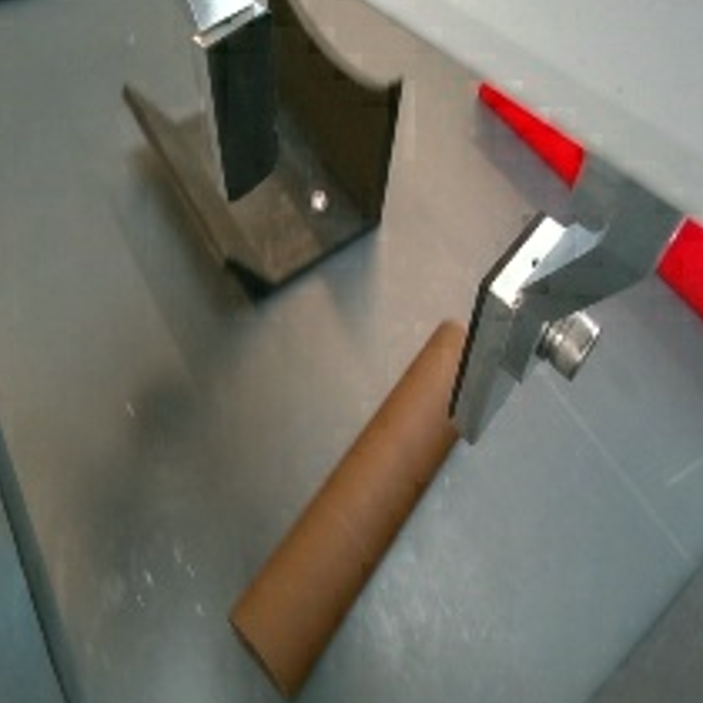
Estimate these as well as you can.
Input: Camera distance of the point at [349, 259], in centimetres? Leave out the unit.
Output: 30.7
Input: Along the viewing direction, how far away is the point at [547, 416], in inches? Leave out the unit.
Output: 10.8
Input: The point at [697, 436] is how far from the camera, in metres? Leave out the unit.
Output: 0.278
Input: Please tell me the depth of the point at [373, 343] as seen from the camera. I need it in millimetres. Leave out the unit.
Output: 282
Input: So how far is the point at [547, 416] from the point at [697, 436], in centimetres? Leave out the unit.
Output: 8.0
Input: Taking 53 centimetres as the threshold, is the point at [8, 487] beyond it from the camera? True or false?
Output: False.
